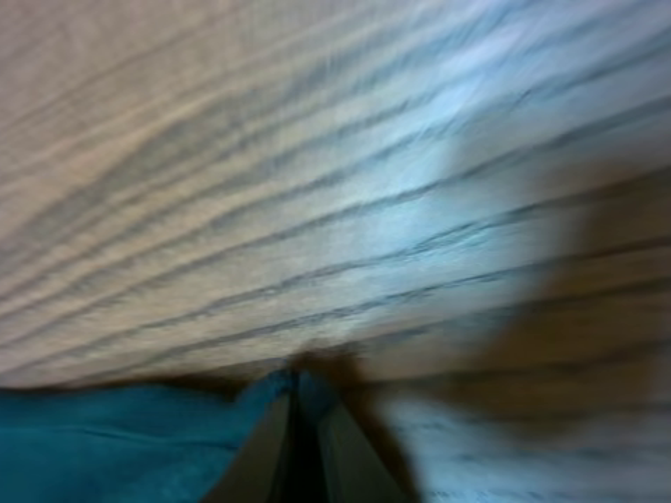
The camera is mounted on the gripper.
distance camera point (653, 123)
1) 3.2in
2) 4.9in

1

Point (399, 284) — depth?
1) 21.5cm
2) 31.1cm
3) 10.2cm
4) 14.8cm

3

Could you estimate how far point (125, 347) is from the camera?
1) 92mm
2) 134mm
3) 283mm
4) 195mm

2

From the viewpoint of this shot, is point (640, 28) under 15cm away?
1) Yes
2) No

1

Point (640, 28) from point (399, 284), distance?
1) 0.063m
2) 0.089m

1

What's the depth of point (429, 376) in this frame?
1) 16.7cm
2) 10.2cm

2

